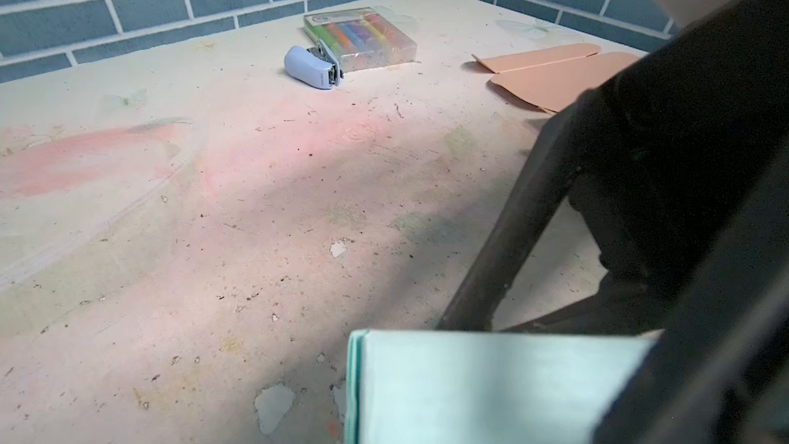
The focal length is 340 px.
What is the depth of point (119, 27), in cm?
43.3
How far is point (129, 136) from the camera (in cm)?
30.9
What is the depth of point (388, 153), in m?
0.30
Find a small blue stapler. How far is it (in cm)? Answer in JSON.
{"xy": [310, 64], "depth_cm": 36.3}
